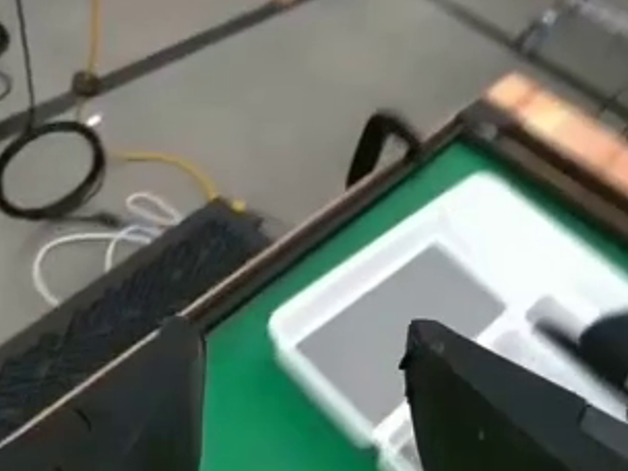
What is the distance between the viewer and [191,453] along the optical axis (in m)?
0.088

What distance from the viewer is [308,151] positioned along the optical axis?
2.015 m

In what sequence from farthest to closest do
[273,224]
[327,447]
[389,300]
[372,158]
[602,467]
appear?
[273,224] → [372,158] → [389,300] → [327,447] → [602,467]

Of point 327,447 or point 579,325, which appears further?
point 579,325

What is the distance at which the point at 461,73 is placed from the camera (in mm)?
2443

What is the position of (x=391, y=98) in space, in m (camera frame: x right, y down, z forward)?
(0.253, -0.458, 2.272)

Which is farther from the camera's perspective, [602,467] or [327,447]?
[327,447]

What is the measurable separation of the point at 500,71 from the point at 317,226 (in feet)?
6.777

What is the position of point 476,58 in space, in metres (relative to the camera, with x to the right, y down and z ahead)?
(0.589, -0.648, 2.522)

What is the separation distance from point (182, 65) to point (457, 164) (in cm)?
159.3

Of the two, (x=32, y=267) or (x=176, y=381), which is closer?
(x=176, y=381)

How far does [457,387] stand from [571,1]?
284.8 centimetres

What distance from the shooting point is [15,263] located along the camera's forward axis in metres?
1.550

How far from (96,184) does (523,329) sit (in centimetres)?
133.0

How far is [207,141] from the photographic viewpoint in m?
1.952

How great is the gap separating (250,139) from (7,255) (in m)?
0.781

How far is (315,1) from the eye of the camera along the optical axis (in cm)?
257.6

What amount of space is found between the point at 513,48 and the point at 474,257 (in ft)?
7.108

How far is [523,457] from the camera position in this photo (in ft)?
0.240

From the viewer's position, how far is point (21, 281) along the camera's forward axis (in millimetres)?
1522

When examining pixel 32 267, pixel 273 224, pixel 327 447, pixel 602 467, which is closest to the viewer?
pixel 602 467

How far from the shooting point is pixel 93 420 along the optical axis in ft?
0.225

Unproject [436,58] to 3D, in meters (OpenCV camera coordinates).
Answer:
(0.438, -0.639, 2.474)
